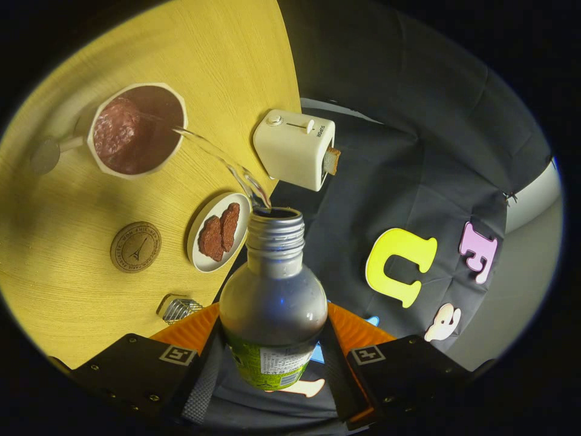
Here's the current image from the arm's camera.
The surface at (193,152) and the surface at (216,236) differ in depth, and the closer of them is the surface at (193,152).
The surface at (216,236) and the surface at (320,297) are 34.2cm apart.
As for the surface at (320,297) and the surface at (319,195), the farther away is the surface at (319,195).
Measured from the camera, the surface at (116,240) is 18.4cm away.
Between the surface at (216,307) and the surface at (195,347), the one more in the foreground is the surface at (195,347).
